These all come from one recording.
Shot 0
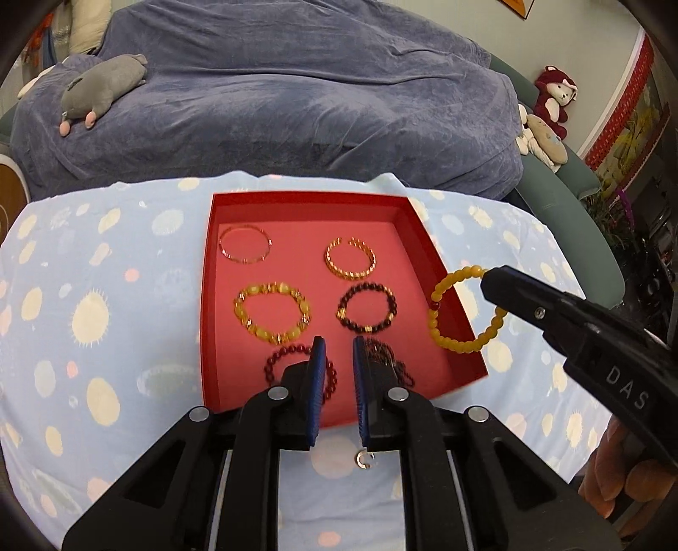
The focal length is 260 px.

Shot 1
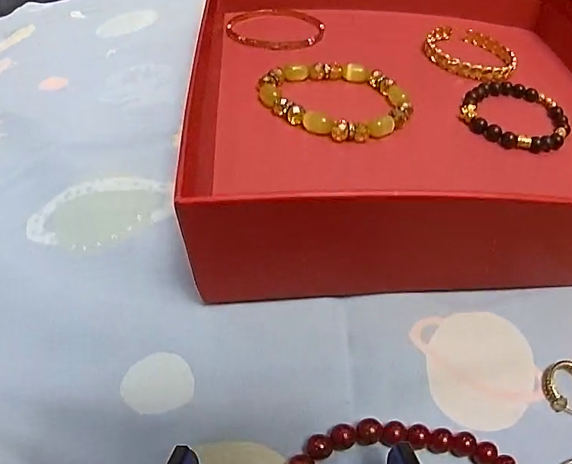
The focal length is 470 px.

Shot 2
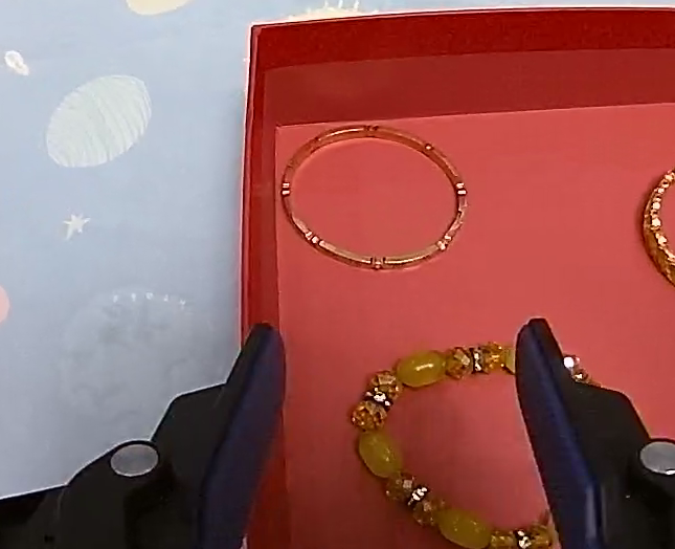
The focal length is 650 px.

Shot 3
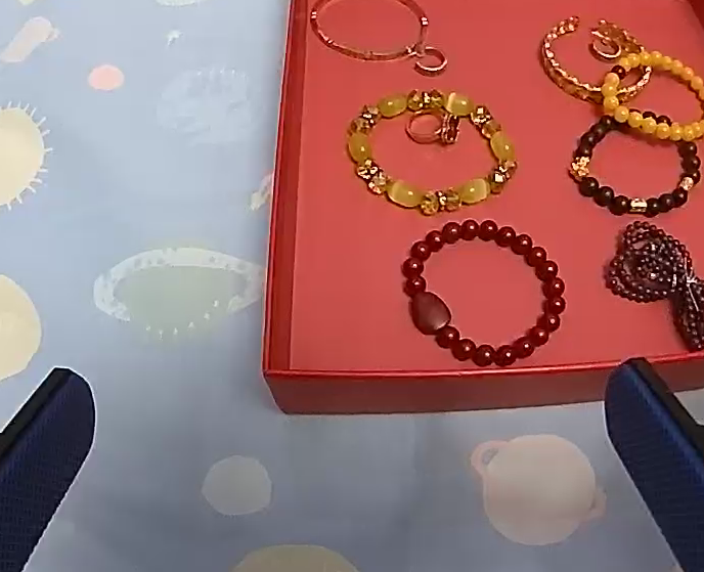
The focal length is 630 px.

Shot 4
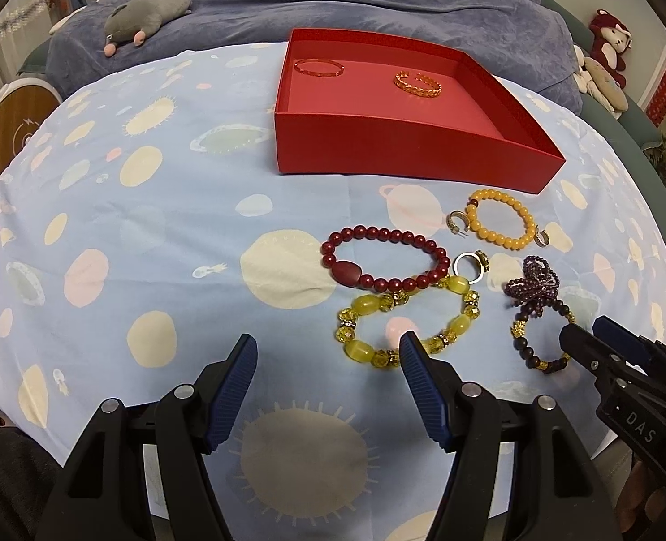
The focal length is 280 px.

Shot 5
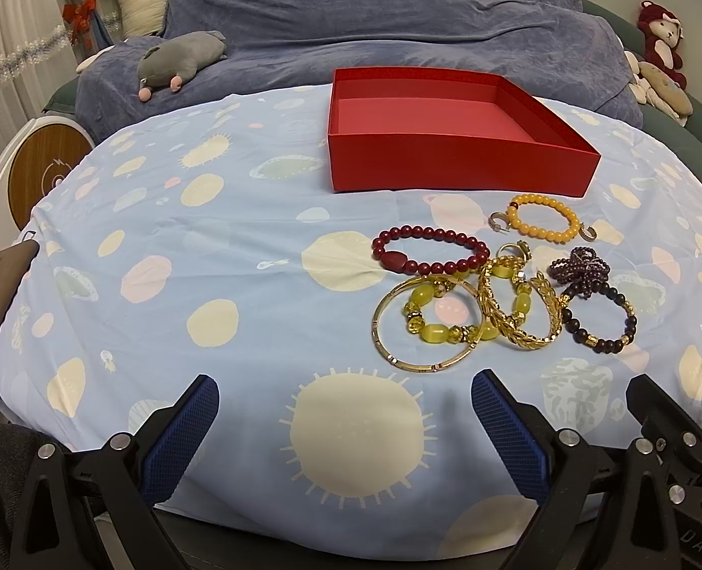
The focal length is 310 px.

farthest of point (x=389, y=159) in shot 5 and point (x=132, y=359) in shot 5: point (x=389, y=159) in shot 5
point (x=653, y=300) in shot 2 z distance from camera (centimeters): 19
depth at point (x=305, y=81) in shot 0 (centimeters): 78
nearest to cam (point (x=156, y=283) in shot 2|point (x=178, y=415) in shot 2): point (x=178, y=415) in shot 2
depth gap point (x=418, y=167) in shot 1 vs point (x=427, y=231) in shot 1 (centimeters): 7
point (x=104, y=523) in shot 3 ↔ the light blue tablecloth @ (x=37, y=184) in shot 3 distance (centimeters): 16
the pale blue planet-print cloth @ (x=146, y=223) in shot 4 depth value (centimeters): 16
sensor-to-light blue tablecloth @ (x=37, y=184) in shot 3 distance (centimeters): 27
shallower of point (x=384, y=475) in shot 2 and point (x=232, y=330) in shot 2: point (x=384, y=475) in shot 2
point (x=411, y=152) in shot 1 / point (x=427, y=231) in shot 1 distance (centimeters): 9
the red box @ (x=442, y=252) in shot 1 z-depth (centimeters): 14
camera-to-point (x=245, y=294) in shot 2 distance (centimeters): 15
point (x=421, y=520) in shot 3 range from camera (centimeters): 21
